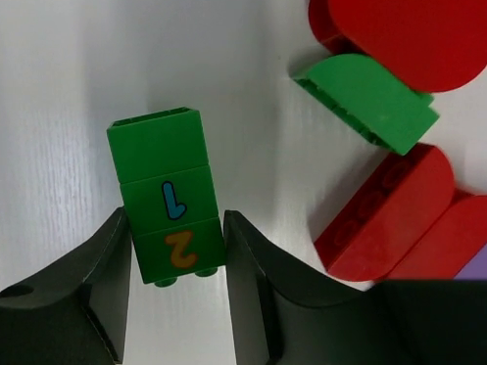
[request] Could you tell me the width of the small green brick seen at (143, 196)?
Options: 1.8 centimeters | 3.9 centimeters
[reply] 1.8 centimeters
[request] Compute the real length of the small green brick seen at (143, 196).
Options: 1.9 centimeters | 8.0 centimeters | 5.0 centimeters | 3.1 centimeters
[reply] 3.1 centimeters
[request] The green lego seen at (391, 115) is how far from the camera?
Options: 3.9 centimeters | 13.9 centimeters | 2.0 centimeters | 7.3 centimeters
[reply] 13.9 centimeters
